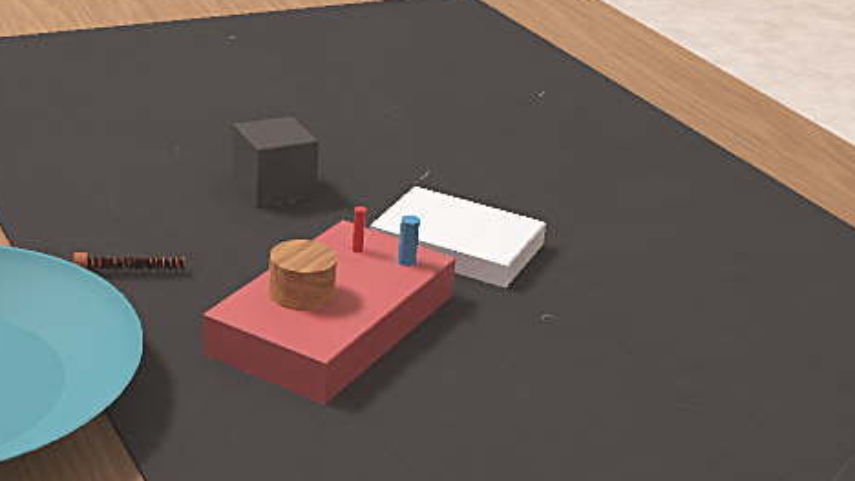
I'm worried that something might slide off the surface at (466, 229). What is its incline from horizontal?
0 degrees.
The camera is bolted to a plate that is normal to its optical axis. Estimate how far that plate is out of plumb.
28 degrees.
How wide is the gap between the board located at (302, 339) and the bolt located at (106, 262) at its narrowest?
4 centimetres.
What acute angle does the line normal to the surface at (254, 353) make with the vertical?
90 degrees.
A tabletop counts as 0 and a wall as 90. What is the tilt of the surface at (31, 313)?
27 degrees.
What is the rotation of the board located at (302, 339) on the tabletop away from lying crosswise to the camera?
61 degrees.
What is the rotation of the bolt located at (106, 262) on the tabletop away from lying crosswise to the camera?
10 degrees.
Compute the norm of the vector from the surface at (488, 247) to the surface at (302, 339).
12 centimetres.
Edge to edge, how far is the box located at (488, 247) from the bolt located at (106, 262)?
8 centimetres.
